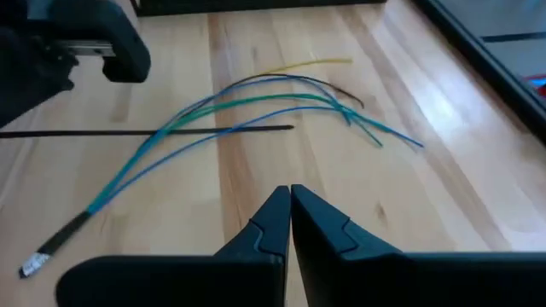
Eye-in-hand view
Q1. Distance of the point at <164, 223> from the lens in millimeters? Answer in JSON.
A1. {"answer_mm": 227}

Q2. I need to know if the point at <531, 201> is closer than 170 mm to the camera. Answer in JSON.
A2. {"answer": false}

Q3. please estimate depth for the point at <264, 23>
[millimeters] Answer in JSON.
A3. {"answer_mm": 401}

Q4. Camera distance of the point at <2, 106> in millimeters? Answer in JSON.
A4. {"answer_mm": 178}

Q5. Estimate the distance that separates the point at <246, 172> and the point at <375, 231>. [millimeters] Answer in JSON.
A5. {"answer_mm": 122}

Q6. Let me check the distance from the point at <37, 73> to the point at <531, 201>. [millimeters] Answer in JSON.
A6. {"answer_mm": 410}

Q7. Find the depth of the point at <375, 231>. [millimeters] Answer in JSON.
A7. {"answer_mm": 230}

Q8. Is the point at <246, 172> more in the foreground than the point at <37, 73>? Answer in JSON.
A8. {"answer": false}

